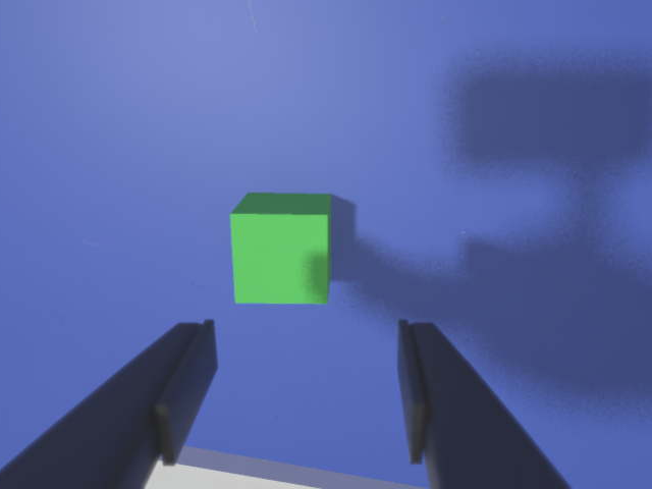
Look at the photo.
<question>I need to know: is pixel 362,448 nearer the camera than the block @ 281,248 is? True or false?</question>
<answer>False.</answer>
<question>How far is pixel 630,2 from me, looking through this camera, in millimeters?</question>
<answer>189 millimeters.</answer>
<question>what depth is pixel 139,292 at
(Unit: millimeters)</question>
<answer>233 millimeters.</answer>
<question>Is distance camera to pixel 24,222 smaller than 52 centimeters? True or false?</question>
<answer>True.</answer>
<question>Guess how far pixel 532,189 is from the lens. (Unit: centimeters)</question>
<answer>21.1 centimeters.</answer>
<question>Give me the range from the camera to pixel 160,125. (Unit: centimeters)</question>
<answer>21.1 centimeters.</answer>
